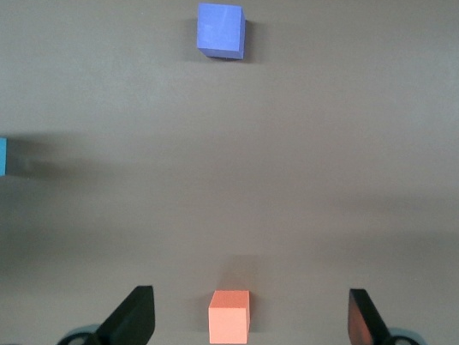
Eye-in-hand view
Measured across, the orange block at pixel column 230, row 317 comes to 2.6 inches.
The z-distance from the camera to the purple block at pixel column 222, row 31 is 18.2 inches.
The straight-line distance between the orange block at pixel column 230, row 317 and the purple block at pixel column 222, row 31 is 17.1 inches.
